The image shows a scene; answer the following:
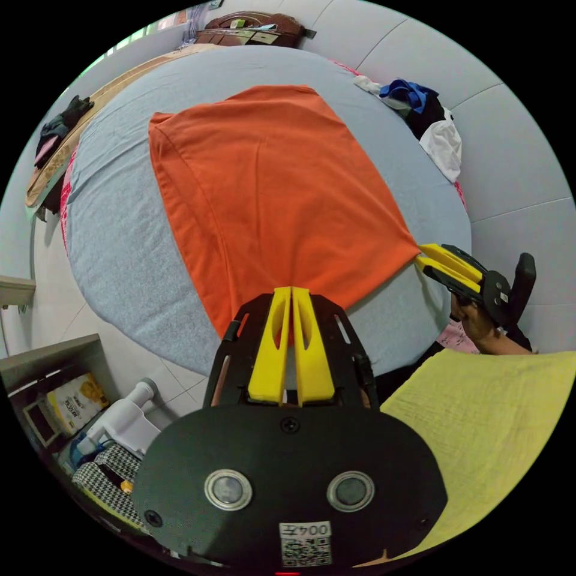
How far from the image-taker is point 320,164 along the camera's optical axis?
23.1 cm

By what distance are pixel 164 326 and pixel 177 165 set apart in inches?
8.77

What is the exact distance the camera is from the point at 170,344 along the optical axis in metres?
0.176

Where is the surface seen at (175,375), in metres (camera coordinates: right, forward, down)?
(-0.884, 1.004, 0.619)

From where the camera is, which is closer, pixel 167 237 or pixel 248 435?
pixel 248 435

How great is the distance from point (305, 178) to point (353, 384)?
0.869 feet

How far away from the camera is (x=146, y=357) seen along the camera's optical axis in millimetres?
945

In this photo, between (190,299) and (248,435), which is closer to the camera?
(248,435)

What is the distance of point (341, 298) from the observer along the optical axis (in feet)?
0.726

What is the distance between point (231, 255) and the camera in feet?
0.585

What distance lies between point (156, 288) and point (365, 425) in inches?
9.56

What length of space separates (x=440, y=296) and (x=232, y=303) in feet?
1.546

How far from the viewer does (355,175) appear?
25.4 cm

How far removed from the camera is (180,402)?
39.01 inches

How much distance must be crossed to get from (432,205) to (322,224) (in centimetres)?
43.2

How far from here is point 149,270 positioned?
0.172 meters

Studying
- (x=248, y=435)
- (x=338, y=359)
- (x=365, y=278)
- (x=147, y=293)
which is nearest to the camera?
(x=248, y=435)

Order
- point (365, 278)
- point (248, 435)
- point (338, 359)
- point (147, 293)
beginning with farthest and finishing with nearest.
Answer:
point (365, 278)
point (147, 293)
point (338, 359)
point (248, 435)

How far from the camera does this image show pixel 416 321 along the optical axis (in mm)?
298

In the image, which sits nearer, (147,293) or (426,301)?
(147,293)

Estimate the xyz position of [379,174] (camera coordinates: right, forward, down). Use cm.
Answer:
(18.4, 27.7, -25.0)

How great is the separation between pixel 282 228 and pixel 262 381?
18.7cm

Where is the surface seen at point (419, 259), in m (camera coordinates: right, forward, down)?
(0.259, 0.282, -0.068)
